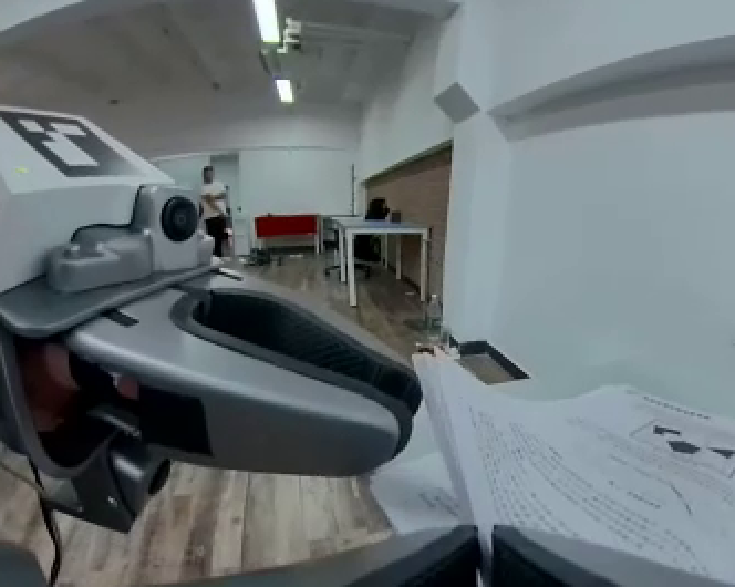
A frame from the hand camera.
From the viewpoint of this shot, is the surface at (430,189) under 5 meters away?
yes
From where this photo was taken, how far away is the book seen at (722,472) (m)?
0.11
What's the depth to the surface at (711,171) (m)?
0.65
How far off is the surface at (722,393) from whoever took this picture (m)?
0.23
Which is closest to the camera between the surface at (364,251) and the surface at (479,196)?
surface at (479,196)
What's the depth of the surface at (510,229) in this frame (m)?
1.84
Quick one: depth of the surface at (514,189) (m)?
1.78
Length of the straight line joining the surface at (479,196) and the book seen at (722,472) (m)?
2.00
